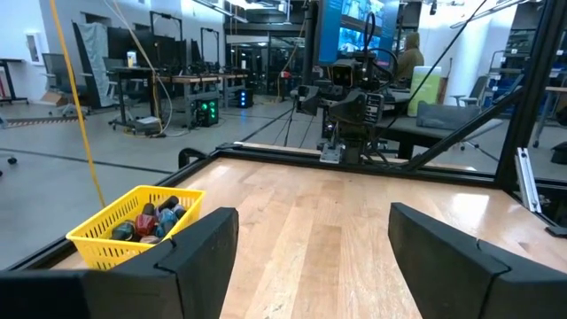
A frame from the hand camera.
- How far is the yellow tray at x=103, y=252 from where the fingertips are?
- From the fingertips, the distance to the yellow tray at x=103, y=252 comes to 31.3 centimeters.
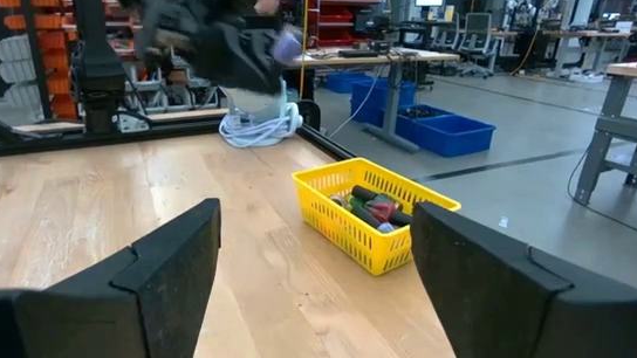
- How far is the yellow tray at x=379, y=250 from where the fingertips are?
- From the fingertips, the distance to the yellow tray at x=379, y=250 comes to 25.9 centimeters.
